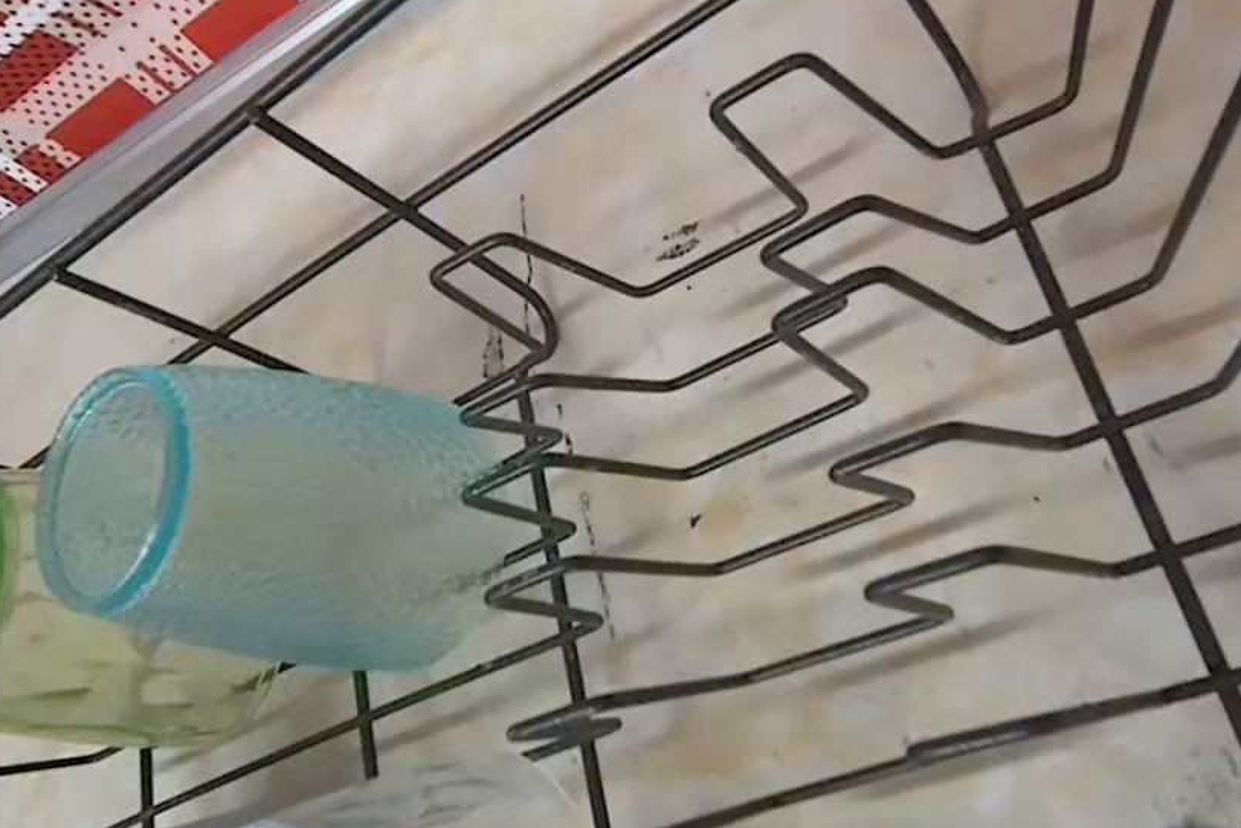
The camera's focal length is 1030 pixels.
For the pale teal frosted tumbler to be kept by the crop, which half of the frame should be trimmed off, right or left? right
To put the pale teal frosted tumbler dead centre, is aiming the camera a bit more to the left the correct fix? yes
